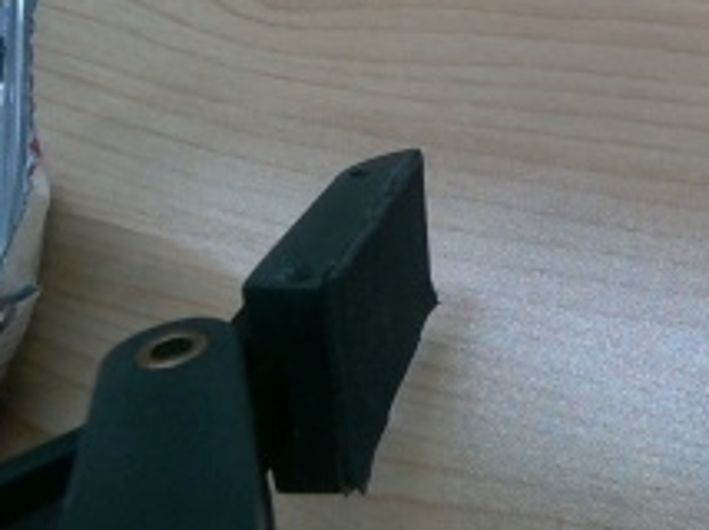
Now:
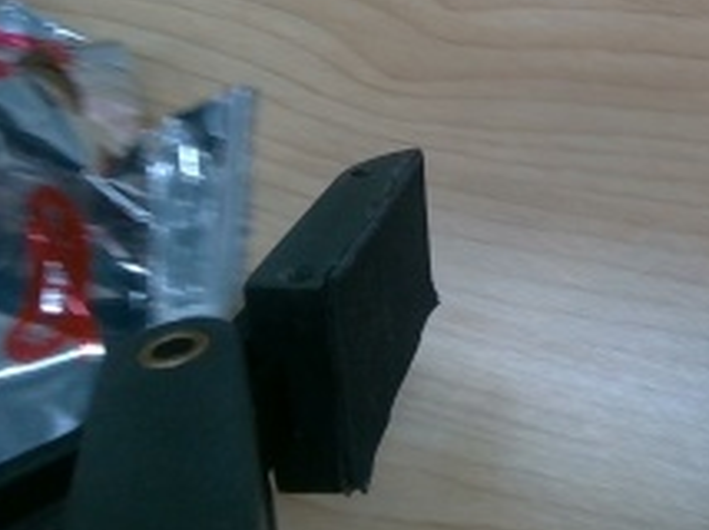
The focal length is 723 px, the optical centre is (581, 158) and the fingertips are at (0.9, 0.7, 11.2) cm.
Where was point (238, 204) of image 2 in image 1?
[24, 125]
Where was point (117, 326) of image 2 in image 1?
out of view
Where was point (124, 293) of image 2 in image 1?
out of view
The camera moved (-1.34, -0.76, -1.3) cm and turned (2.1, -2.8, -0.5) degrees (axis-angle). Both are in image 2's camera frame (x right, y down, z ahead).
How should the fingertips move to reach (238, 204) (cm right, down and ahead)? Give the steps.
In image 1: (24, 125)
Lens distortion: small
Without the rotation = (24, 125) rotated by (-2.1, 2.8, 0.5) degrees = (79, 148)
Disparity in x = 79 - 238 = -159 px
Pixels from centre = 79 - 581 = -502 px
Depth = (focal length * move right - pixels from centre * move ahead) / disparity = (723 * (-1.34) - (-502) * (-1.3)) / (-159) = (-968.82 - 652.6) / (-159) = -1621.42 / (-159) = 10.2 cm
Right of the camera = (x - centre x) * depth / focal length = (238 - 581) * 10.2 / 723 = -4.8 cm
Down from the camera = (y - centre y) * depth / focal length = (204 - 158) * 10.2 / 723 = 0.6 cm
From the fingertips = (right, down, depth) - fingertips = (-4.8, 0.6, 10.2) - (0.9, 0.7, 11.2) = (-5.7, -0.1, -1.0) cm
Between the fingers? no
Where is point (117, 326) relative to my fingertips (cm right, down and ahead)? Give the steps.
In image 1: out of view, so can't triangulate
Depth by eye ≈ 12.1 cm
Right of the camera = (x - centre x) * depth / focal length = (117 - 581) * 12.1 / 723 = -7.8 cm
Down from the camera = (y - centre y) * depth / focal length = (326 - 158) * 12.1 / 723 = 2.8 cm
From the fingertips = (right, down, depth) - fingertips = (-7.8, 2.8, 12.1) - (0.9, 0.7, 11.2) = (-8.7, 2.1, 0.9) cm
Between the fingers? no
